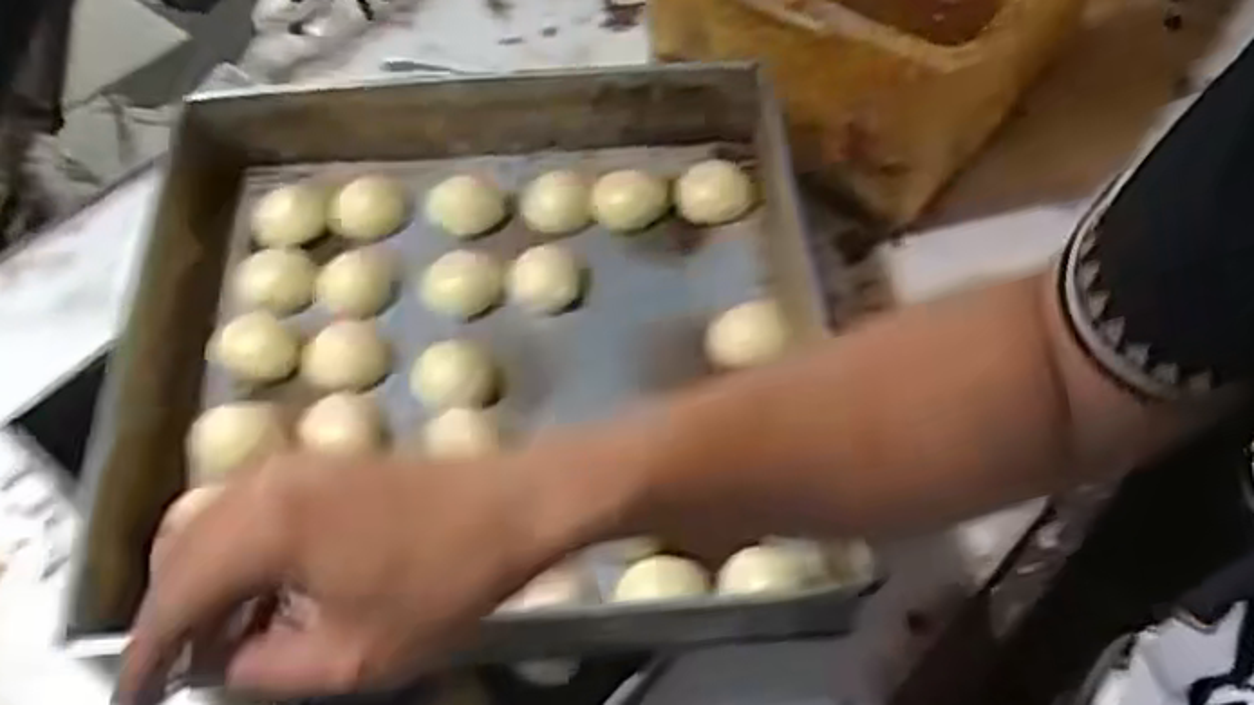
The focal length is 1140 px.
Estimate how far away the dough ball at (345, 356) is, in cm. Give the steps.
Edge pixels: (301, 357), (391, 356)
Physical size ≈ 5.8 cm
Size in the image = √((391 − 301)² + (357 − 356)²) = 90 px
Depth = focal length × physical size / size in the image = 1140 × 5.8 / 90 = 73.5 cm
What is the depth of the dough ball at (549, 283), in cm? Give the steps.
Edge pixels: (505, 282), (583, 282)
Physical size ≈ 5.2 cm
Size in the image = 583 − 505 = 78 px
Depth = focal length × physical size / size in the image = 1140 × 5.2 / 78 = 76.0 cm
